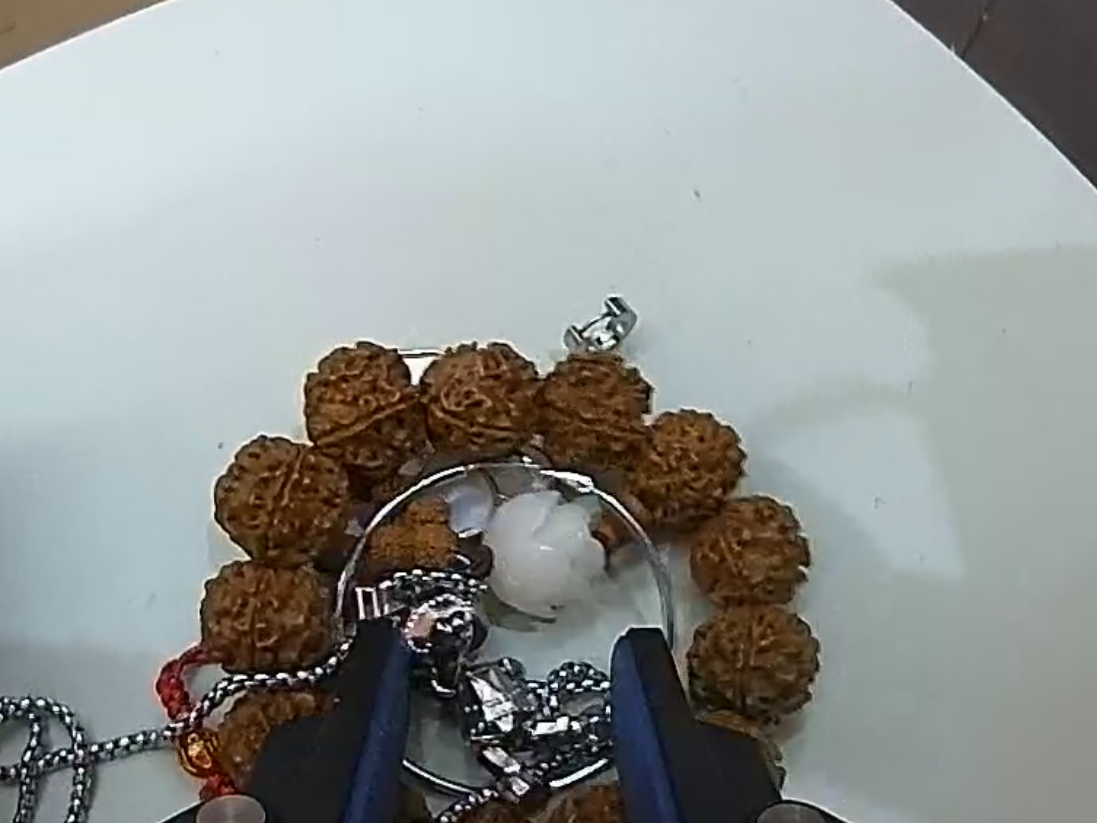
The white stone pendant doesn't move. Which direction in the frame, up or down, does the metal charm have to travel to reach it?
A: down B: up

B

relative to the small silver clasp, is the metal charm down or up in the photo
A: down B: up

A

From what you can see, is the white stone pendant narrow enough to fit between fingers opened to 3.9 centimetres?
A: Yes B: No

A

